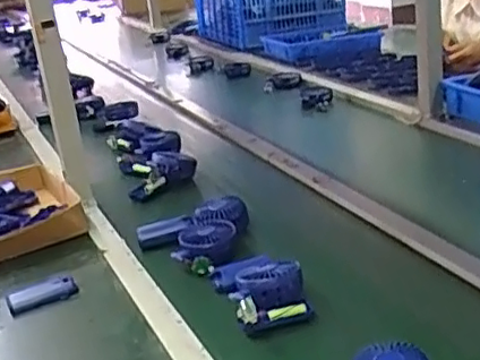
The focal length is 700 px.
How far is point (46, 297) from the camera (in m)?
0.99
